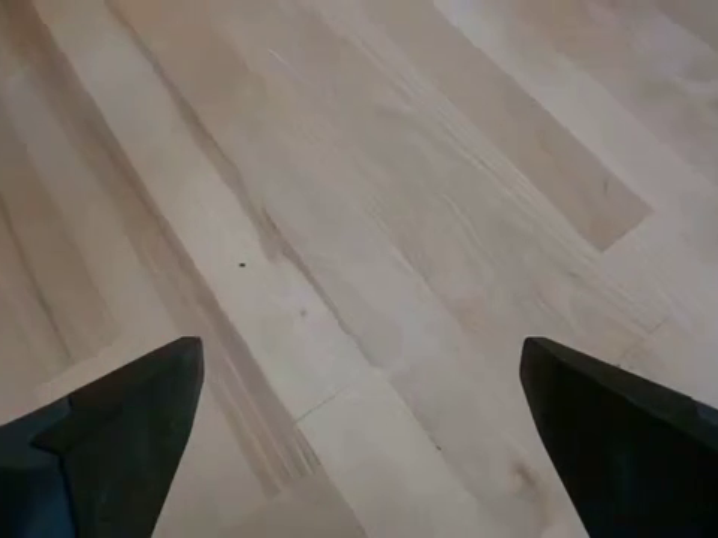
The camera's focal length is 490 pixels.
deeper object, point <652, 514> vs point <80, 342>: Point <80, 342>.
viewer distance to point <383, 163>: 29 cm.
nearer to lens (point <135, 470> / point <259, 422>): Point <135, 470>.
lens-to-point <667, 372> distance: 25 cm.
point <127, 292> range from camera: 24 cm.
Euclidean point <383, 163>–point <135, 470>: 24 cm.
